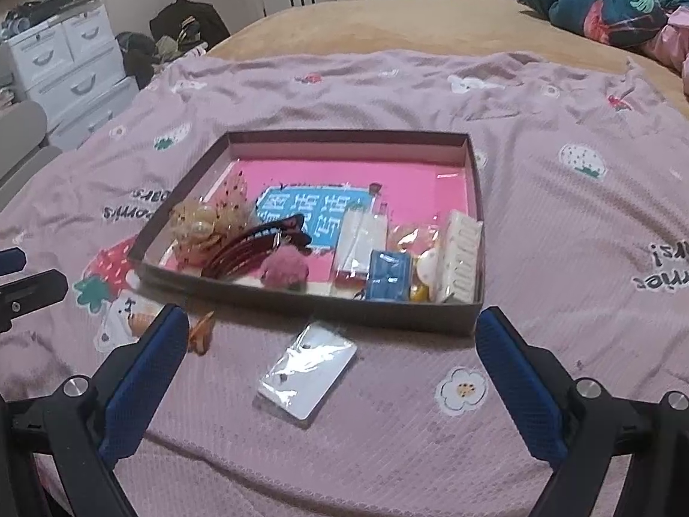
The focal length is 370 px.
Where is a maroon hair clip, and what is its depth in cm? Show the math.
Position in the image: (240, 255)
Edges: (203, 266), (303, 229)
Size in pixels = √((303 − 203)² + (266 − 229)²) = 107 px
Real size ≈ 9.3 cm
Depth = focal length × real size / size in pixels = 370 × 9.3 / 107 = 32.2 cm
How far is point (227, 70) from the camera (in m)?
0.776
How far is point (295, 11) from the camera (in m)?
1.466
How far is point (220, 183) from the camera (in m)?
0.438
